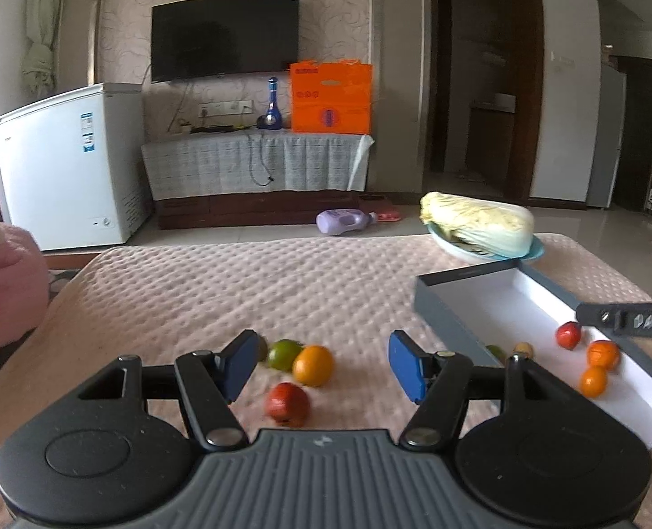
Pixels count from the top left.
distance camera the surface at <178, 231>
Report lengths in millimetres. A rough figure will do. Answer in a sentence.
Answer:
Relative to the camera, the surface at <178, 231> sits at a depth of 1736 millimetres.
How far is the surface at <78, 247> from the surface at <329, 499>? Report lengths in millimetres. A rough figure will do. Answer in a sentence.
Answer:
Taking depth into account, the surface at <78, 247> and the surface at <329, 499> are 1990 millimetres apart.
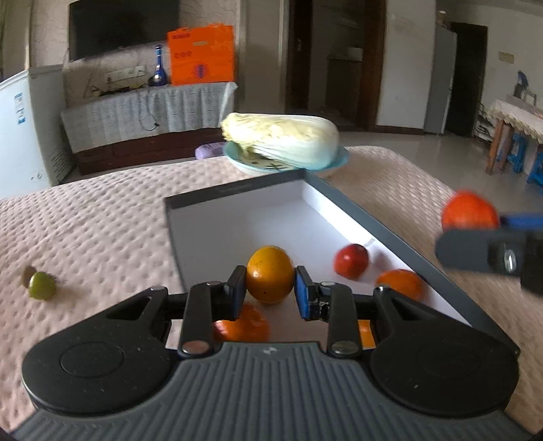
distance camera the surface at <332, 56>
Report lengths in millimetres. A rough figure will do. Answer in a sentence.
Answer:
Relative to the camera, the surface at <332, 56> sits at a depth of 2885 millimetres.
How far is the surface at <203, 385> from the surface at <321, 295>? Report lengths in millimetres. A rough figure will do. Answer in a sentence.
Answer:
Taking depth into account, the surface at <203, 385> and the surface at <321, 295> are 71 millimetres apart.
